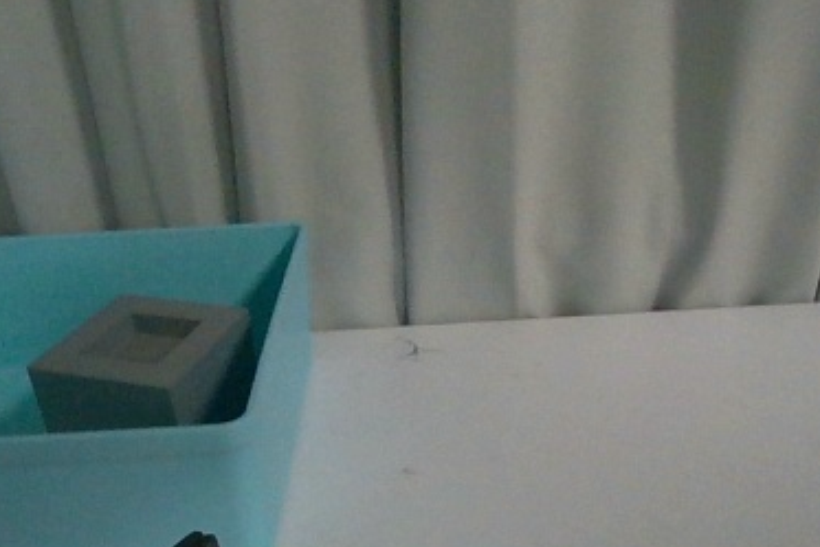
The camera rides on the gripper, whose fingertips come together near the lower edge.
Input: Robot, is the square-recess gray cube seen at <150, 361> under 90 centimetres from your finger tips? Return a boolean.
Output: True
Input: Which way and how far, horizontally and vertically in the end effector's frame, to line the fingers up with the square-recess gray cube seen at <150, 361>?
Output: 18.8 centimetres left, 18.7 centimetres down
